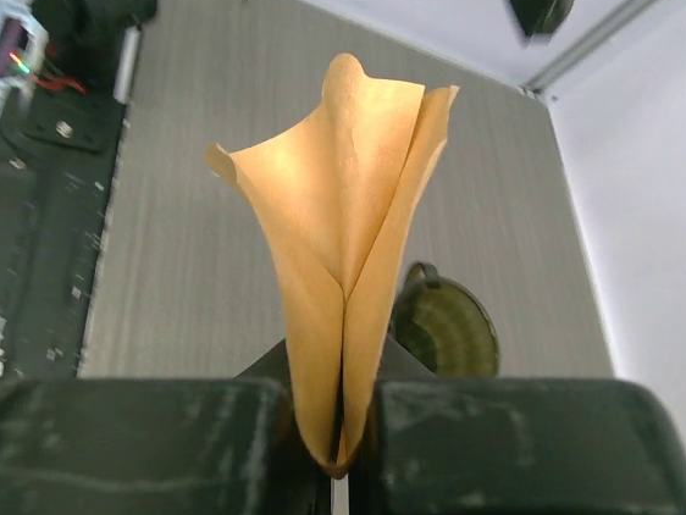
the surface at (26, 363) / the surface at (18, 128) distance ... 21.2 cm.
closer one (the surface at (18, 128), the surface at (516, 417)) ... The surface at (516, 417).
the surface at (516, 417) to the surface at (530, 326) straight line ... 67.7 cm.
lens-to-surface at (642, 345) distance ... 70.3 cm.
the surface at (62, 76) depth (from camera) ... 45.7 cm.
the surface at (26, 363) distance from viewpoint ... 37.5 cm.
